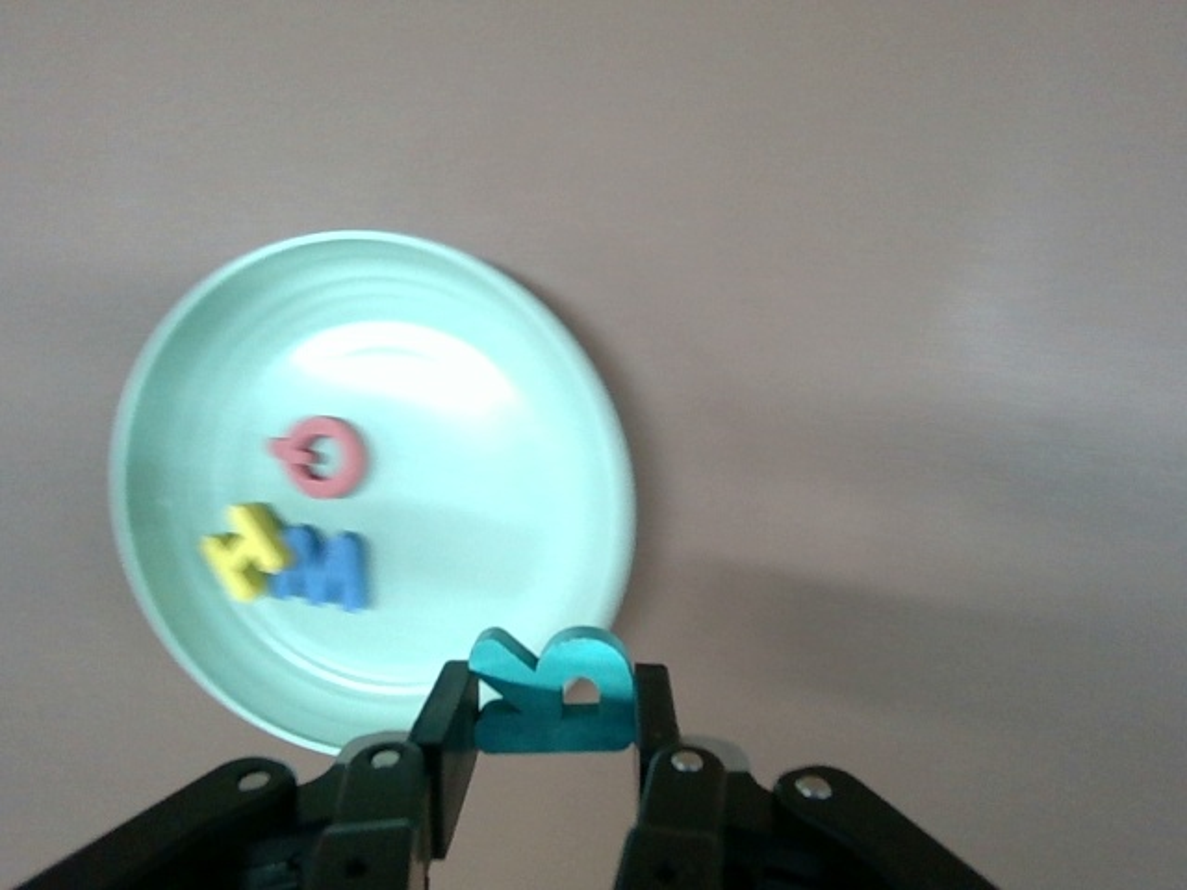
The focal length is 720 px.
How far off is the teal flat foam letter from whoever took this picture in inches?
5.8 inches
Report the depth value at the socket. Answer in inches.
I can't tell, because I don't see any socket.
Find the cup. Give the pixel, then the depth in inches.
I can't find the cup in this picture.
